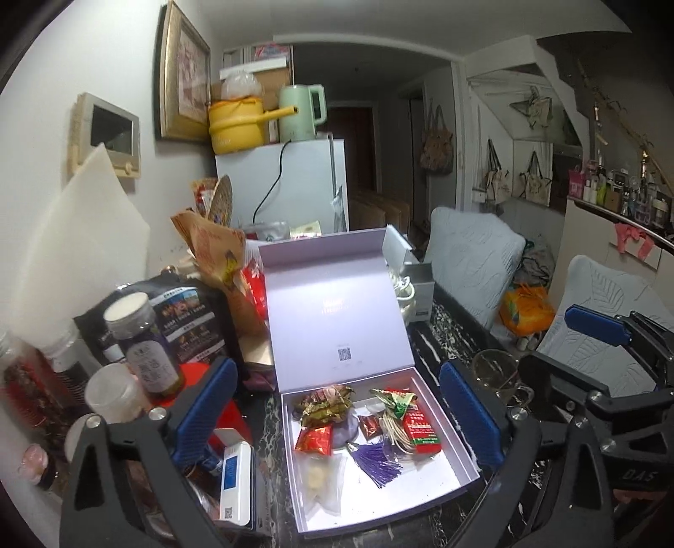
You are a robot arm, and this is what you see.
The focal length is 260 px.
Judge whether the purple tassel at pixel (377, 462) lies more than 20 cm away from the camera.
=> Yes
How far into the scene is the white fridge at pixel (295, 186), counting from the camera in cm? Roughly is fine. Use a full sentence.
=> The white fridge at pixel (295, 186) is at a depth of 95 cm.
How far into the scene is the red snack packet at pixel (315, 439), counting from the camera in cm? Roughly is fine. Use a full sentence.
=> The camera's distance to the red snack packet at pixel (315, 439) comes out to 31 cm.
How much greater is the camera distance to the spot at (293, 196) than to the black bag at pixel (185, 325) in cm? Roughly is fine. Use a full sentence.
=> The range offset of the spot at (293, 196) beyond the black bag at pixel (185, 325) is 64 cm.
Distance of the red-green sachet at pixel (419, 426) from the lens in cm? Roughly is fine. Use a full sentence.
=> The red-green sachet at pixel (419, 426) has a depth from the camera of 32 cm.
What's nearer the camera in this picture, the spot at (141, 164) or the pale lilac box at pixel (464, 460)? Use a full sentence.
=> In the comparison between the spot at (141, 164) and the pale lilac box at pixel (464, 460), the closer to the camera is the pale lilac box at pixel (464, 460).
